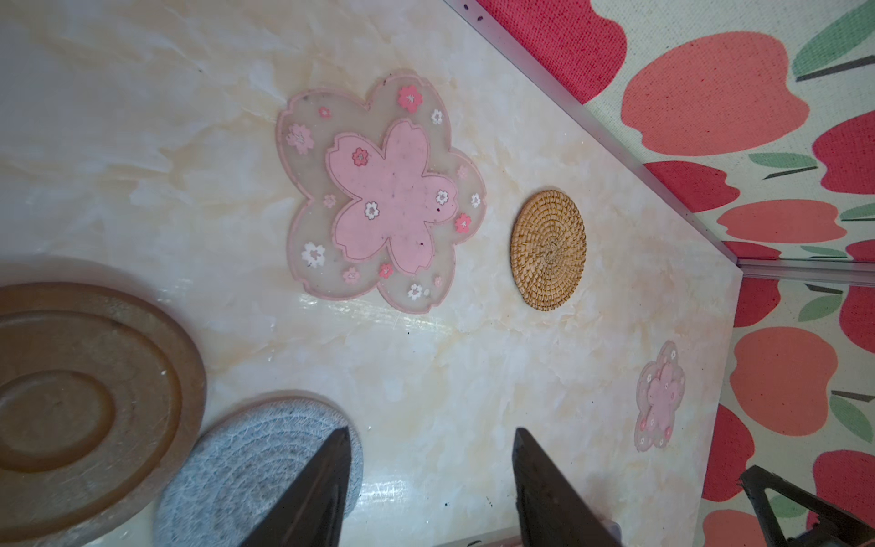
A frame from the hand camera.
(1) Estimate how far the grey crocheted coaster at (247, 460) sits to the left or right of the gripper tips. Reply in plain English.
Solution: The side-to-side move that centers the gripper on the grey crocheted coaster at (247, 460) is 104 millimetres to the left.
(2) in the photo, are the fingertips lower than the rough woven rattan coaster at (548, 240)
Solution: Yes.
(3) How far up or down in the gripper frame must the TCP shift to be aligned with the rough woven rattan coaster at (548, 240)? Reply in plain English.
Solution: The TCP, moving up or down in the end effector's frame to center on the rough woven rattan coaster at (548, 240), needs to go 22 millimetres down.
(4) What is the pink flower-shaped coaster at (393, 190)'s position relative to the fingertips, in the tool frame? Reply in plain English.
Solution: The displacement from the fingertips to the pink flower-shaped coaster at (393, 190) in the end-effector frame is 23 millimetres to the left, 38 millimetres up and 150 millimetres forward.
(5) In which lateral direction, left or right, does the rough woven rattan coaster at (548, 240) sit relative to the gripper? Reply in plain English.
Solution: Horizontally, the rough woven rattan coaster at (548, 240) is offset from the gripper to the right.
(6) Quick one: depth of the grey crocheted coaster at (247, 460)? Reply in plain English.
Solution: The range from the camera to the grey crocheted coaster at (247, 460) is 175 millimetres.
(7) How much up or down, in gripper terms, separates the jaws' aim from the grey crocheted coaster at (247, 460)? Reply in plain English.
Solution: In the wrist view, the vertical jog that puts the tool tip in line with the grey crocheted coaster at (247, 460) is 83 millimetres down.
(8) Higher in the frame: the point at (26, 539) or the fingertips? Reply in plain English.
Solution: The fingertips are higher in the frame.
